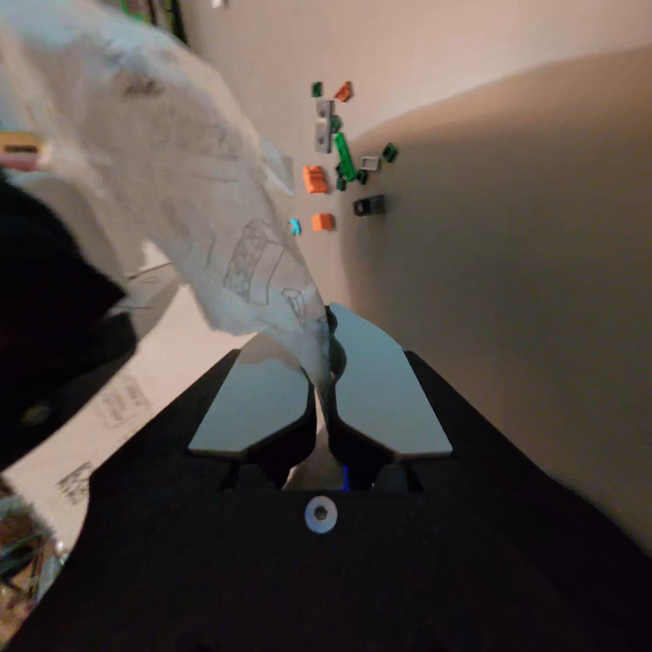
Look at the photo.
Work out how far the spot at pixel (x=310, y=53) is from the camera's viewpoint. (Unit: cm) It's roughly 19.5 cm from the lens.
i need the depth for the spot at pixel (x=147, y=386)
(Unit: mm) Maybe 130 mm.
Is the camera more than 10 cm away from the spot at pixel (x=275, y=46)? Yes
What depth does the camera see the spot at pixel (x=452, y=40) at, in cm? 12.7 cm from the camera.
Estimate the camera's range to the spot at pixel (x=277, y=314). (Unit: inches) 3.2 in.
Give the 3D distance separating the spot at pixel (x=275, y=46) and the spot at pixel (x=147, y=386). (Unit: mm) roughly 276 mm
